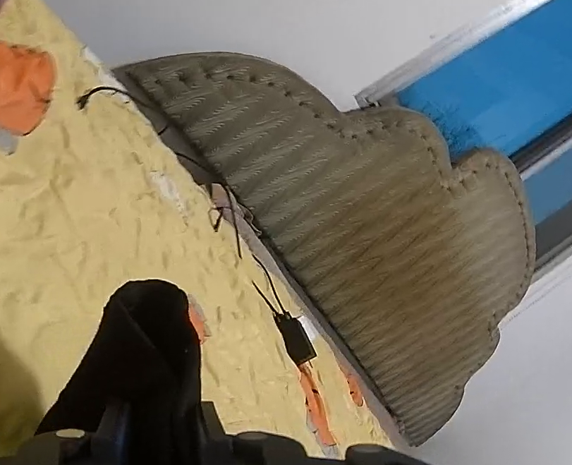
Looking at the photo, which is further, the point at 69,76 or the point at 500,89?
the point at 500,89

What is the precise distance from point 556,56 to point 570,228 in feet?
2.719

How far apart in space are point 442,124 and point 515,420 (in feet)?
5.669

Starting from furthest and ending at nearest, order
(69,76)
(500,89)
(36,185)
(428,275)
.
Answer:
(428,275), (500,89), (69,76), (36,185)

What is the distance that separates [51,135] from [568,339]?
108.41 inches

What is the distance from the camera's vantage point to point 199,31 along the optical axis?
3.498 feet

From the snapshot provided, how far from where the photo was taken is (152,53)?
1.059 metres

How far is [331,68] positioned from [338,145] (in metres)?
0.189

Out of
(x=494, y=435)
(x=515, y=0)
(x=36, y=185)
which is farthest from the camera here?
(x=494, y=435)

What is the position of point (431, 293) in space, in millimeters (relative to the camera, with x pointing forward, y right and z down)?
(1762, 513, 201)

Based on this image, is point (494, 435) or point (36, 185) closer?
point (36, 185)

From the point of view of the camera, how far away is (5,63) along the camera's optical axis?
37.5 centimetres

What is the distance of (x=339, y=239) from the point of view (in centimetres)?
146.6

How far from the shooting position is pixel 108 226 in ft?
1.317

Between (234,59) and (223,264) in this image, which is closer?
(223,264)

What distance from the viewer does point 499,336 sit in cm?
215.9

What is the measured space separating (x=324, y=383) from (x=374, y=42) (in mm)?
806

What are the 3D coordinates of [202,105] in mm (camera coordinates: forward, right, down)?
(1117, -176, -280)

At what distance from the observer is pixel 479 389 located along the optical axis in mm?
2419

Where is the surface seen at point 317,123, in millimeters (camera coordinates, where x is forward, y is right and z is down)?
(1234, 81, -258)

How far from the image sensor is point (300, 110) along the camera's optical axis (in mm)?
1198

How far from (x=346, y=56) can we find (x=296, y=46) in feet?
0.434

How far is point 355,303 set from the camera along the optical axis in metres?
1.662
